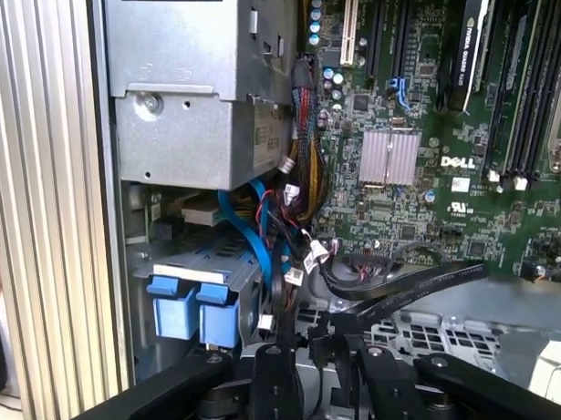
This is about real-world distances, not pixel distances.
**Question:** Quick check: how far is the spot at pixel (383, 78) from the spot at pixel (535, 298)?
**Answer:** 9.2 inches

**Question:** So how far away from us is the spot at pixel (165, 177) in this picture?
**Answer:** 7.3 inches

**Question:** Does the spot at pixel (383, 396) lie farther from the camera than the spot at pixel (535, 298)? True or false?
**Answer:** false

**Question:** Order the spot at pixel (71, 214) and the spot at pixel (381, 132) by distance to the camera: which is closest?
**Answer:** the spot at pixel (381, 132)

**Question:** Need depth of the spot at pixel (425, 183) from the camera.
**Answer:** 11.6 inches

**Question:** What's the camera's distance to the spot at pixel (383, 78)?
**Answer:** 11.2 inches

**Question:** How far do you reckon the spot at pixel (383, 396) is from the spot at pixel (381, 132)?
**Answer:** 9.4 inches

